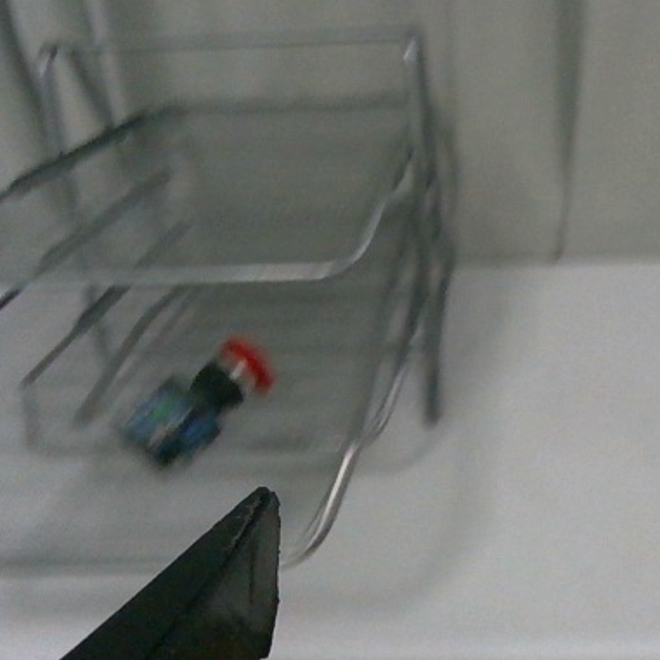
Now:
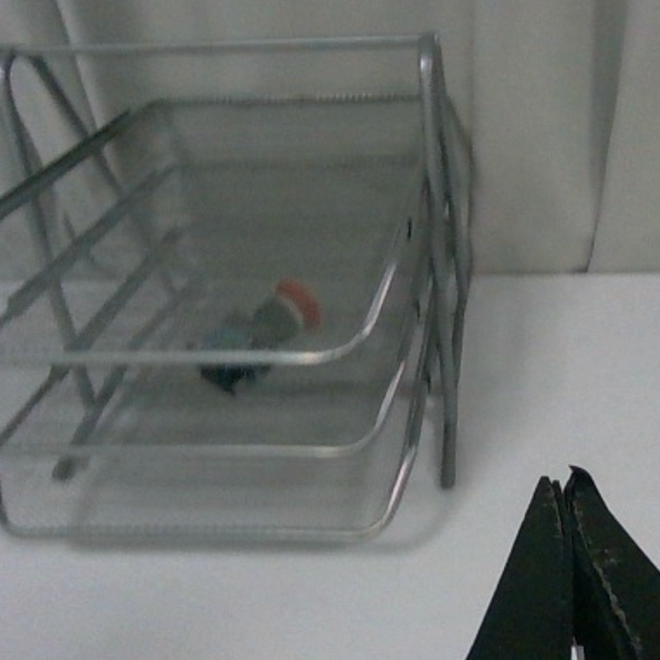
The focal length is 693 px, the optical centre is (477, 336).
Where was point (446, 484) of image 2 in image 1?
[431, 421]
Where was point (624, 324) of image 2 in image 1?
[593, 298]
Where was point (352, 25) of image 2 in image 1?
[346, 31]
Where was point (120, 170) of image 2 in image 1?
[136, 163]
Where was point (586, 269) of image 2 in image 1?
[558, 254]
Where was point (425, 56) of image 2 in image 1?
[410, 45]
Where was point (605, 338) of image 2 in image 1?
[575, 309]
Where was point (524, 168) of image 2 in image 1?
[499, 160]
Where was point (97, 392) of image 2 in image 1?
[112, 356]
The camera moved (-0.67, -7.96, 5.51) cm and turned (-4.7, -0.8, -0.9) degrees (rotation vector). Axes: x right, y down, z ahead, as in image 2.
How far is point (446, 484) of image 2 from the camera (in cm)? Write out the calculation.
Same point in image 1: (431, 421)
Lens distortion: small
With the camera's turn undone = (431, 421) rotated by (4.7, 0.8, 0.9) degrees = (440, 363)
Shift in y = 363 − 484 = -121 px
Pixels from centre = 363 − 336 = 27 px
Depth = (focal length × move down − pixels from centre × move ahead) ÷ shift = (693 × (-7.96) − 27 × 5.51) ÷ (-121) = (-5516.28 − 148.77) ÷ (-121) = -5665.05 ÷ (-121) = 46.8 cm
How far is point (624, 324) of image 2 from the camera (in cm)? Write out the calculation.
Same point in image 1: (593, 298)
Lens distortion: small
With the camera's turn undone = (593, 298) rotated by (4.7, 0.8, 0.9) degrees = (605, 242)
Shift in y = 242 − 324 = -82 px
Pixels from centre = 242 − 336 = -94 px
Depth = (focal length × move down − pixels from centre × move ahead) ÷ shift = (693 × (-7.96) − (-94) × 5.51) ÷ (-82) = (-5516.28 − (-517.94)) ÷ (-82) = -4998.34 ÷ (-82) = 61.0 cm
